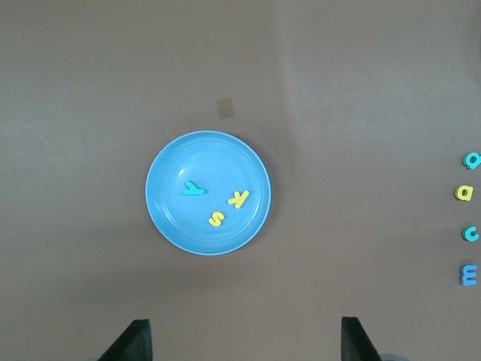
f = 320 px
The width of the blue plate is 19.9 cm.
